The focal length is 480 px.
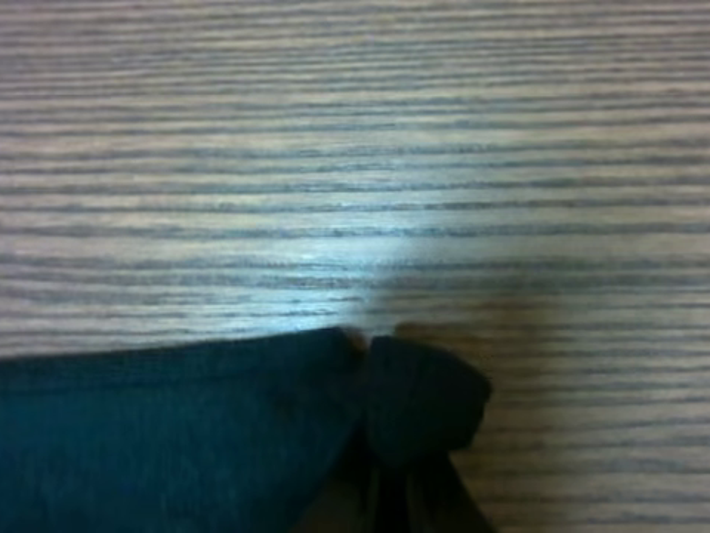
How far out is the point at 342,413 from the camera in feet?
0.333

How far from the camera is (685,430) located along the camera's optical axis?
92mm

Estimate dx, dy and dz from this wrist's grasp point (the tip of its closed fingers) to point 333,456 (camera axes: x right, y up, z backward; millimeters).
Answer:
(-11, -5, -6)

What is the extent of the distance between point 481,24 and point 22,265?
0.387 ft

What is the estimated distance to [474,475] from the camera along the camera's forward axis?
0.096 metres

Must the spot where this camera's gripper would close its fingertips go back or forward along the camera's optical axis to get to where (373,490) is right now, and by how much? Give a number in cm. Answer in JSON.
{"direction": "back", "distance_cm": 2.9}

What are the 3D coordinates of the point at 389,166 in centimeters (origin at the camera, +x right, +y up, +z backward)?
(0.8, 2.2, -10.6)

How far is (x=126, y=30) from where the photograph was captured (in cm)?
11.7

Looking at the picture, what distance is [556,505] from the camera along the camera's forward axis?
0.093m

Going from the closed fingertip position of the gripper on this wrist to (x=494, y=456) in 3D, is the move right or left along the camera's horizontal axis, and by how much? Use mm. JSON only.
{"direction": "right", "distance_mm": 22}

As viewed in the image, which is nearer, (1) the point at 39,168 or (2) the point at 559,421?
(2) the point at 559,421

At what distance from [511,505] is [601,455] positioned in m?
0.021

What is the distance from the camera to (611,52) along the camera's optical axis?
104 mm

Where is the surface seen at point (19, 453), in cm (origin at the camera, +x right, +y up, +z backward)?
(-7.3, -4.1, -10.9)

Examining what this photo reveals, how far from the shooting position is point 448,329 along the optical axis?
10.0cm

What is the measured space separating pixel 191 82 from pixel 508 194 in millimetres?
77

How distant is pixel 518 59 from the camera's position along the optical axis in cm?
10.6

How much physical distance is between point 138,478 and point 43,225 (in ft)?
0.199

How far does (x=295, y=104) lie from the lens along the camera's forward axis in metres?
0.110

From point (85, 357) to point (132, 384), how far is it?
12 millimetres

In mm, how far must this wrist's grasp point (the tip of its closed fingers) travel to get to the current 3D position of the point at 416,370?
15

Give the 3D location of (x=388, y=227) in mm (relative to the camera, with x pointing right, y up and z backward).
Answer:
(7, 9, -105)
